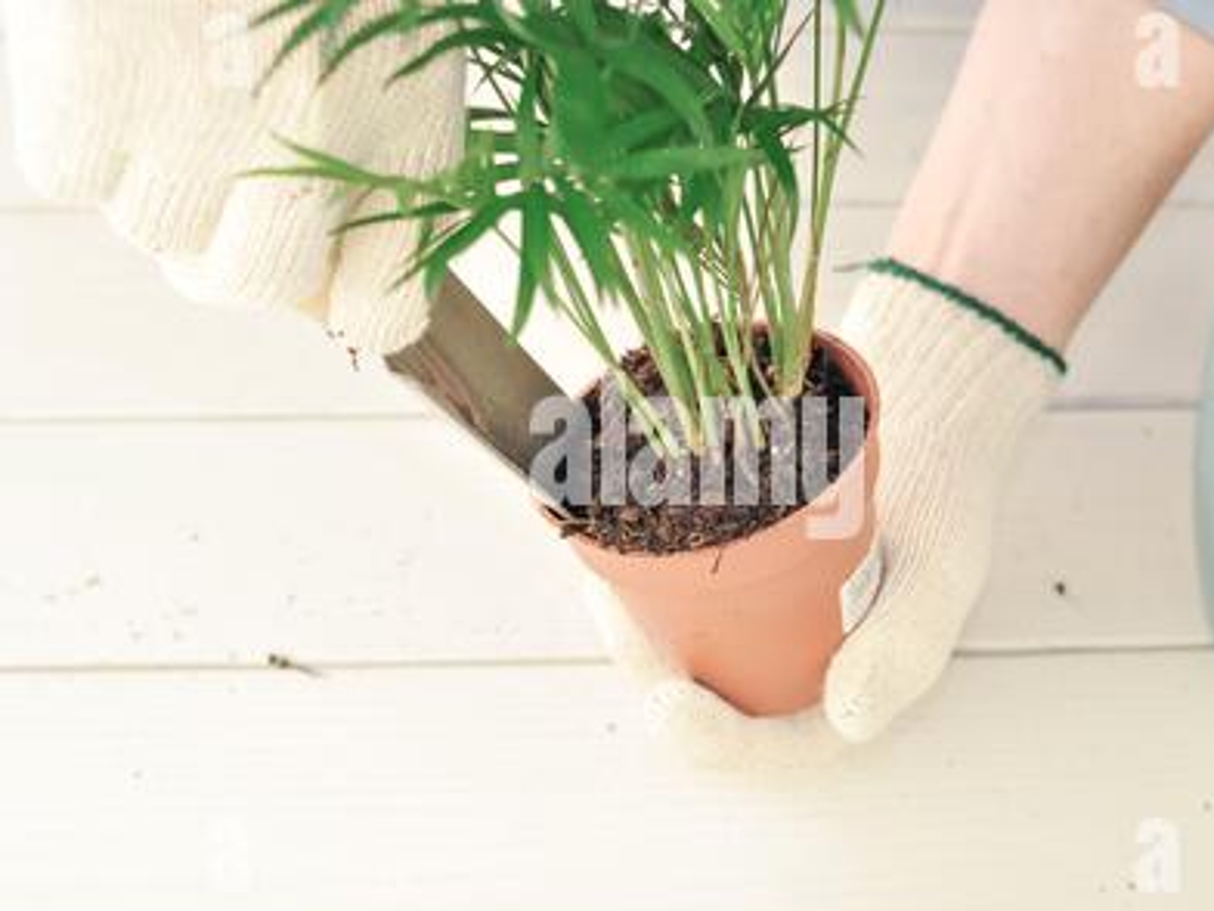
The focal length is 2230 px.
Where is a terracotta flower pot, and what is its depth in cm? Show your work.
Pixel: (766, 584)
Edges: (679, 661), (877, 469)
Apparent size = √((877 - 679)² + (661 - 469)²) = 276 px
Real size ≈ 8.5 cm
Distance from the camera = focal length · real size / apparent size = 2230 · 8.5 / 276 = 68.7 cm
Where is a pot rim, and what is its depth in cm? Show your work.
Pixel: (788, 519)
Edges: (617, 559), (877, 401)
Apparent size = √((877 - 617)² + (559 - 401)²) = 304 px
Real size ≈ 9.4 cm
Distance from the camera = focal length · real size / apparent size = 2230 · 9.4 / 304 = 69.0 cm
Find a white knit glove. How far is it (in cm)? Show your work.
Pixel: (921, 522)
Edges: (747, 763), (1001, 317)
Apparent size = √((1001 - 747)² + (763 - 317)²) = 513 px
Real size ≈ 17.4 cm
Distance from the camera = focal length · real size / apparent size = 2230 · 17.4 / 513 = 75.6 cm
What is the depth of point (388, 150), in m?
0.587
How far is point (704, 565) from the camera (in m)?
0.654
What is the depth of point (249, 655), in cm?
79.7
